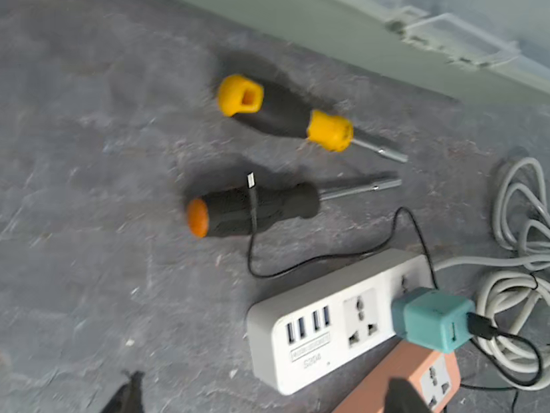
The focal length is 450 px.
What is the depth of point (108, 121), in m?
0.257
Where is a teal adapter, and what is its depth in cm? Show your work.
Pixel: (431, 313)
Opposite edges: (424, 346), (440, 290)
Size in the image = √((440 − 424)² + (346 − 290)²) = 58 px
Actual size ≈ 4.1 cm
Depth = focal length × actual size ÷ size in the image = 450 × 4.1 ÷ 58 = 31.8 cm
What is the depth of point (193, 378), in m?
0.284
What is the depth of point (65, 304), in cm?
24.3
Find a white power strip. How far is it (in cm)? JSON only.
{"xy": [325, 321], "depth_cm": 30.4}
